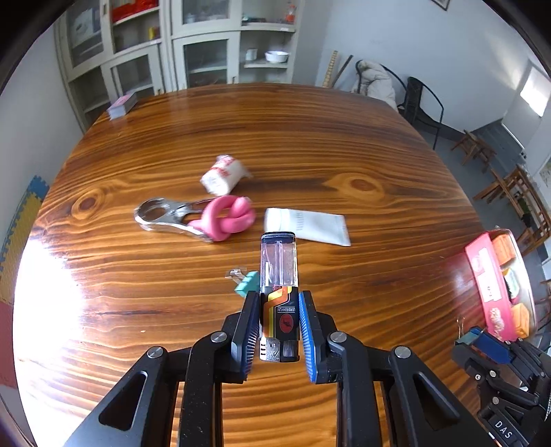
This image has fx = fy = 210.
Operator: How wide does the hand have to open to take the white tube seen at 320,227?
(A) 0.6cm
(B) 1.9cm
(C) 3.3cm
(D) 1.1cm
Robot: (C)
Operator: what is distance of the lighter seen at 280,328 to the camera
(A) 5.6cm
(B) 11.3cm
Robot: (B)
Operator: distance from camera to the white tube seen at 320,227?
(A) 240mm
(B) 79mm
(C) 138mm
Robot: (A)
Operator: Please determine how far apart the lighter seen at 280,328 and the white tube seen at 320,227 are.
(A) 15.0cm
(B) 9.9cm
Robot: (A)
